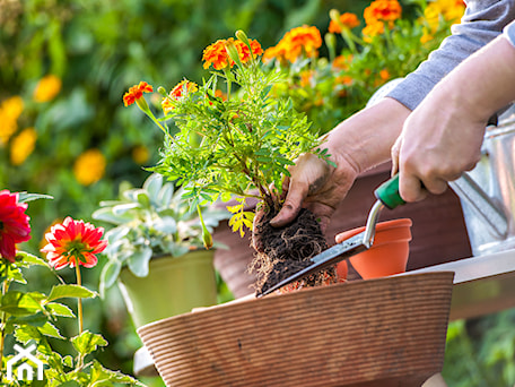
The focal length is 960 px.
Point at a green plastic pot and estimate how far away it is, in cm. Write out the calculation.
Pixel: (169, 286)
Endpoints: (125, 302), (214, 271)
Apparent size = √((214 − 125)² + (302 − 271)²) = 94 px
Physical size ≈ 15.3 cm
Distance = focal length × physical size ÷ apparent size = 960 × 15.3 ÷ 94 = 156.3 cm
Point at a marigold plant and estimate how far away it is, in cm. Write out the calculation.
Pixel: (234, 128)
Endpoints: (211, 200), (259, 44)
Apparent size = √((259 − 211)² + (200 − 44)²) = 163 px
Physical size ≈ 18.1 cm
Distance = focal length × physical size ÷ apparent size = 960 × 18.1 ÷ 163 = 106.6 cm
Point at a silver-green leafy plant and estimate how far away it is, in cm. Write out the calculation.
Pixel: (151, 226)
Endpoints: (104, 250), (224, 209)
Apparent size = √((224 − 104)² + (250 − 209)²) = 127 px
Physical size ≈ 21.2 cm
Distance = focal length × physical size ÷ apparent size = 960 × 21.2 ÷ 127 = 160.3 cm
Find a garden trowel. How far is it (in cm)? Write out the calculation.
Pixel: (352, 242)
Endpoints: (259, 295), (398, 194)
Apparent size = √((398 − 259)² + (295 − 194)²) = 172 px
Physical size ≈ 18.0 cm
Distance = focal length × physical size ÷ apparent size = 960 × 18.0 ÷ 172 = 100.5 cm
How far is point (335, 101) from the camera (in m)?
1.659
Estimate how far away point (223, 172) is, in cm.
108.4
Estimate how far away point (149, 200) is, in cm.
167.0
